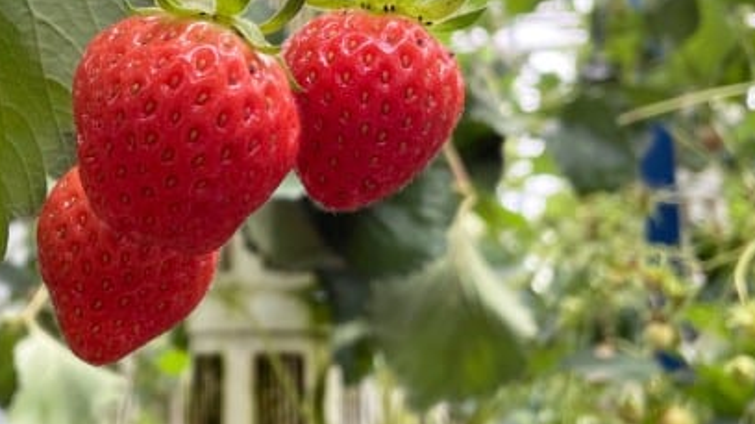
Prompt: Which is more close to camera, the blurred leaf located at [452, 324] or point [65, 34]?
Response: Point [65, 34]

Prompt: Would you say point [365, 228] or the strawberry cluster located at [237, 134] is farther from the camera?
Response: Point [365, 228]

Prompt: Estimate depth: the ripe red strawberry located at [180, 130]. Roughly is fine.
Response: 325 millimetres

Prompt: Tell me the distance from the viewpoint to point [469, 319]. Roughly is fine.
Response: 791 millimetres

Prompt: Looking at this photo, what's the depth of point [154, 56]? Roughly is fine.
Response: 326 millimetres

